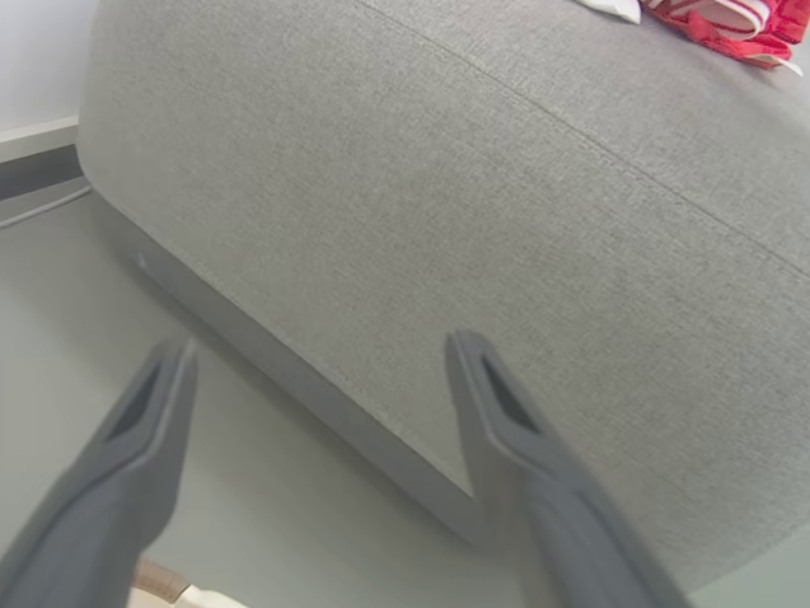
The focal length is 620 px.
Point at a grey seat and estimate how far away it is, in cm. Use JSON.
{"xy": [472, 152], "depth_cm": 31.5}
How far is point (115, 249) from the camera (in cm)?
61.5
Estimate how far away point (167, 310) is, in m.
0.589
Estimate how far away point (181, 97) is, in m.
0.390
